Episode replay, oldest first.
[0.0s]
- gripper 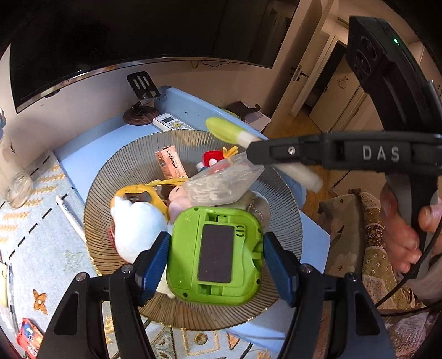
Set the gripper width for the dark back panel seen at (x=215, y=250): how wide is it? Around 2.0 cm.
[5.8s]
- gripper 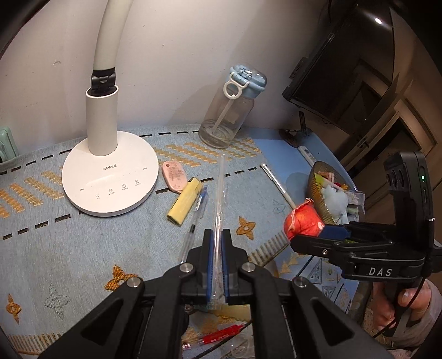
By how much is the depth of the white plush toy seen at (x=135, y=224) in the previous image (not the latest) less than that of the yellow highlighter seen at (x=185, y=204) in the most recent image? 10.6 cm.
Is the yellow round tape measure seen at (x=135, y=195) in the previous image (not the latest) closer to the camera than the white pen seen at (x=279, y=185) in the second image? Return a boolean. True
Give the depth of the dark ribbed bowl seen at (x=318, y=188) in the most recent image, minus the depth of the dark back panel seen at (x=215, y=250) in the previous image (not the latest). 20.3 cm.
